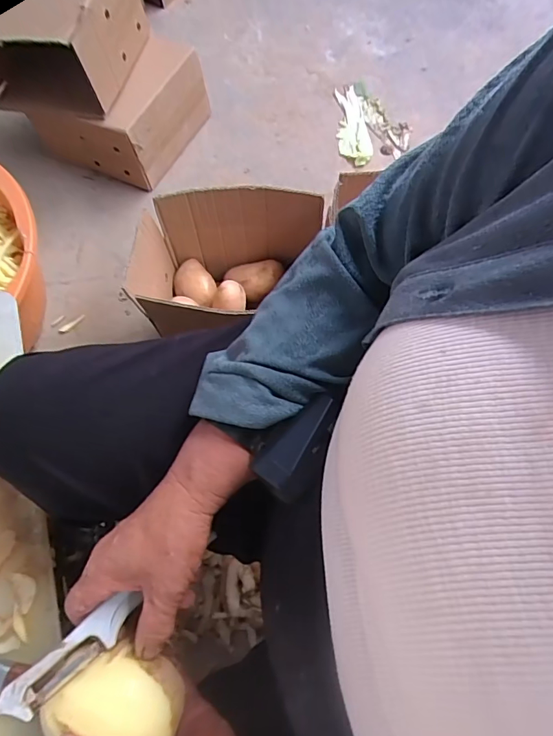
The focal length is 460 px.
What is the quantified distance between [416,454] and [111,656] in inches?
10.56

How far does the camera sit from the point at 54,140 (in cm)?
97.1

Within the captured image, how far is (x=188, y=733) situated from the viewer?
306 millimetres

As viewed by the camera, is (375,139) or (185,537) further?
(375,139)

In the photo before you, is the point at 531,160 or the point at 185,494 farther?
the point at 185,494

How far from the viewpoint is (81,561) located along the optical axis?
58.1cm

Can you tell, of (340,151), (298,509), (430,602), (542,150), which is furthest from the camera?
(340,151)

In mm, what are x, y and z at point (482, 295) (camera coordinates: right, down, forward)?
(75, -26, 168)

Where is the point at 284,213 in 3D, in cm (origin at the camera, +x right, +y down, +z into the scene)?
(1.2, -23.4, 69.3)

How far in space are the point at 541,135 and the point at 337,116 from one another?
3.359 ft

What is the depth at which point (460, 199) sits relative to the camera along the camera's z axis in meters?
0.229

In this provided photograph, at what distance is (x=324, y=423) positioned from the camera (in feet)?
0.953

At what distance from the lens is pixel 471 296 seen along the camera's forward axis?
0.171 m

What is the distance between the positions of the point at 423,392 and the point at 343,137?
105.2 cm

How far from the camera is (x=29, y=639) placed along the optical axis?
0.437m

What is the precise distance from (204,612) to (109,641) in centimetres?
40.5

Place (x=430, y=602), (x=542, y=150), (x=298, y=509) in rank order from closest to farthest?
(x=430, y=602), (x=542, y=150), (x=298, y=509)

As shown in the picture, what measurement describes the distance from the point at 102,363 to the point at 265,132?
0.891 meters

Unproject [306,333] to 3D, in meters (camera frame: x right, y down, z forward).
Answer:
(0.020, -0.023, 0.308)

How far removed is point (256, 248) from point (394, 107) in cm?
64.0

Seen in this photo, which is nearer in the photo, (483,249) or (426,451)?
(426,451)

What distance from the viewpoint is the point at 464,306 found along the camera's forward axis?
0.567ft

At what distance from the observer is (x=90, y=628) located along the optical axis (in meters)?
0.310
